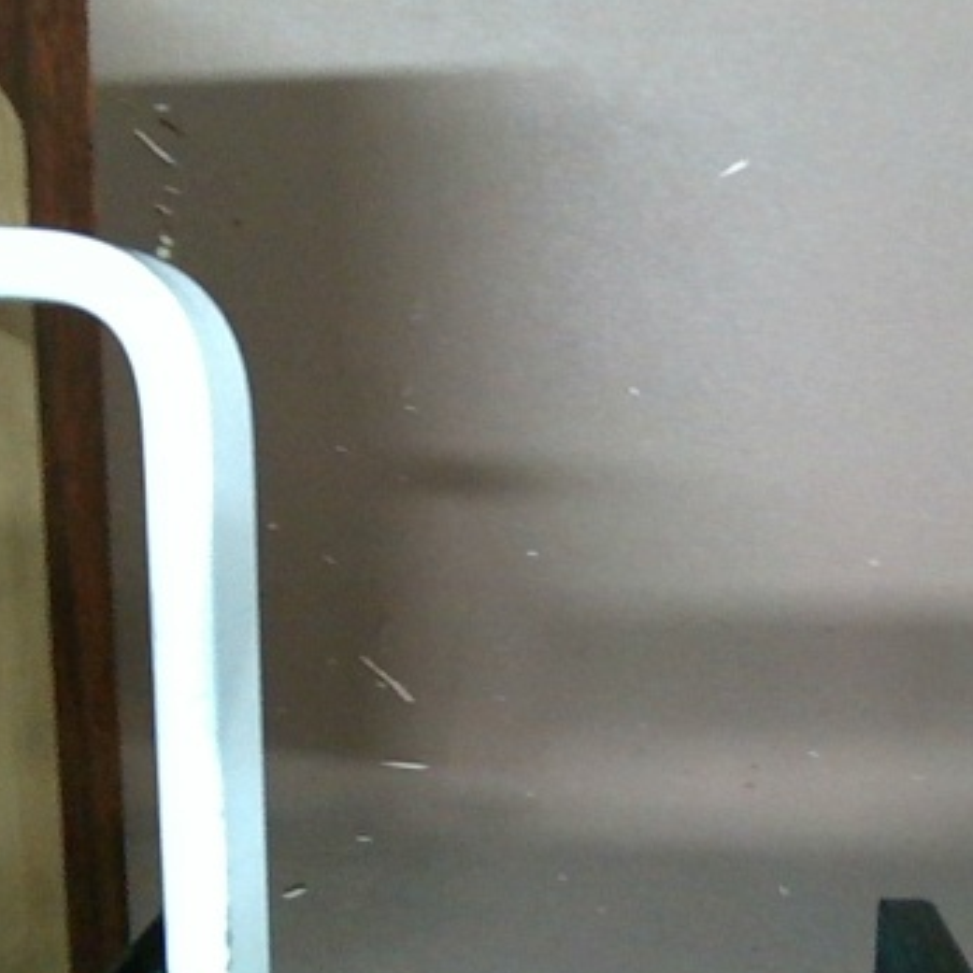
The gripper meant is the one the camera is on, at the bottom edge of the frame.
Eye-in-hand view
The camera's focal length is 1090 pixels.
Q: Compared with the jaws, is the handle located at (x=172, y=326) on the left or the right?
A: Left
Q: What vertical correction in the tool frame aligns the tool tip with the handle located at (x=172, y=326)?
A: 0.088 metres up
